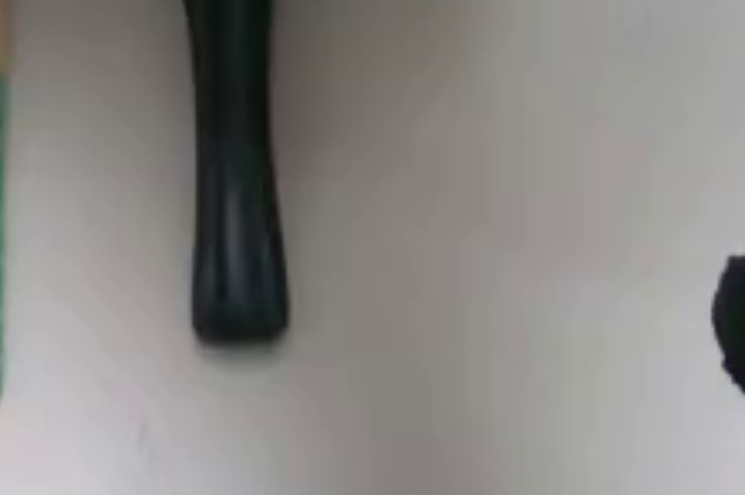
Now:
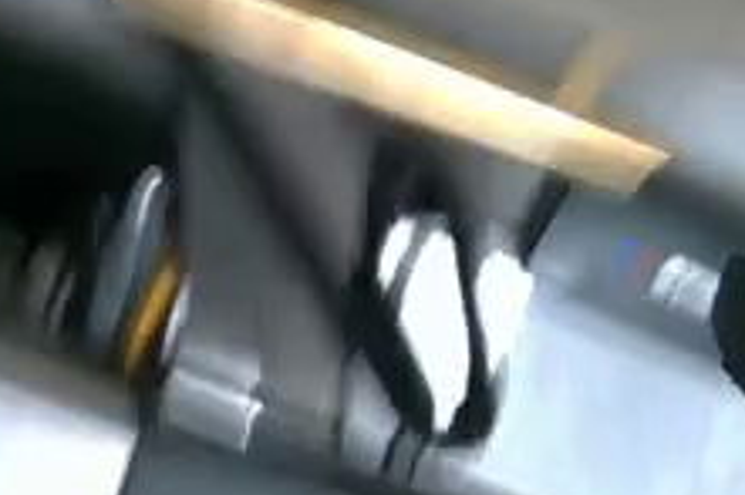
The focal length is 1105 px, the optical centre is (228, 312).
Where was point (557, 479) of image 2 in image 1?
out of view
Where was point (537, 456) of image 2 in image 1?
out of view
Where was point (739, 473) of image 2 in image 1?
out of view
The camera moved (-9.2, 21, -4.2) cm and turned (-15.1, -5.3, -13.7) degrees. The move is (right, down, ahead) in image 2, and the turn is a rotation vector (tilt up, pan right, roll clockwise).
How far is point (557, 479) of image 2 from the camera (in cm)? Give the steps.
Match in image 1: out of view, so can't triangulate
Estimated depth ≈ 81.5 cm
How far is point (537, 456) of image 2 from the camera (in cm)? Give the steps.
Match in image 1: out of view, so can't triangulate
Estimated depth ≈ 80.9 cm
